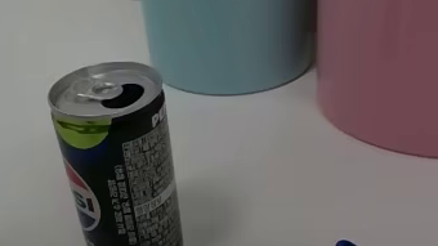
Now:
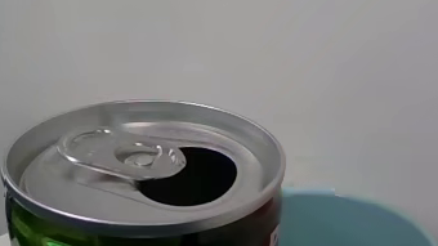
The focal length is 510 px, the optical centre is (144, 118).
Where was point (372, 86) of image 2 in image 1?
out of view
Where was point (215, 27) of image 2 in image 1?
out of view
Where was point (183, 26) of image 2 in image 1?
out of view
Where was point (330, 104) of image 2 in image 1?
out of view
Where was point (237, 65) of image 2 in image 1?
out of view
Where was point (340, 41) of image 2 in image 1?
out of view
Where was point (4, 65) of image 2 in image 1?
out of view
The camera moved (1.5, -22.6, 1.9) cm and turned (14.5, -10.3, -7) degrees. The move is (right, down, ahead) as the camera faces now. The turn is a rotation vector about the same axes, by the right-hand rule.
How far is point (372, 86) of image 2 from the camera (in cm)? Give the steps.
In image 1: out of view, so can't triangulate
Estimated depth ≈ 41.5 cm
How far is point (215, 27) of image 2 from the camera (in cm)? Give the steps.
In image 1: out of view, so can't triangulate
Estimated depth ≈ 55.0 cm
